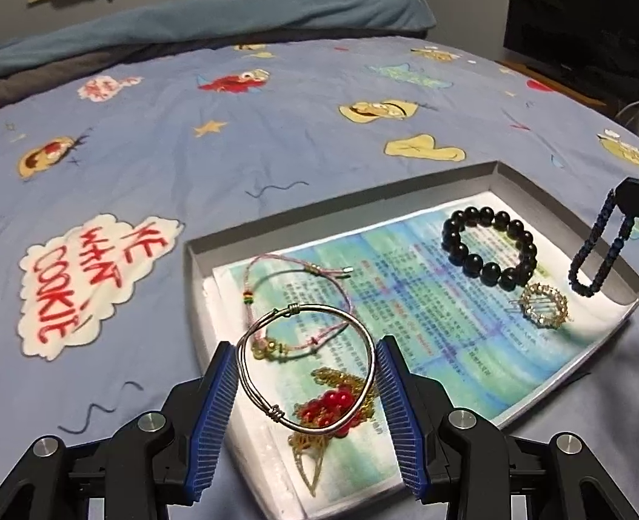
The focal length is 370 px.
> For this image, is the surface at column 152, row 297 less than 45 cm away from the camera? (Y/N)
Y.
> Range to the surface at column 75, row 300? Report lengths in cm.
~23 cm.
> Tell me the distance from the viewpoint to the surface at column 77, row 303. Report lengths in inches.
~9 in.
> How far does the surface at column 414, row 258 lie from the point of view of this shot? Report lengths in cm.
~28 cm.
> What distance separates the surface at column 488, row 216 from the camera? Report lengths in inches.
~12 in.
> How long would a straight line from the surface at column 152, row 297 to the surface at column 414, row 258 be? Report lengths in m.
~0.19 m.
